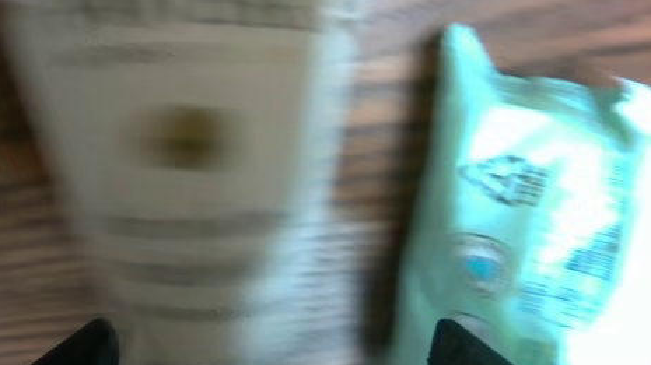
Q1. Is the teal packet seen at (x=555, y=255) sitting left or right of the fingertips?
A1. Right, as far as I can tell.

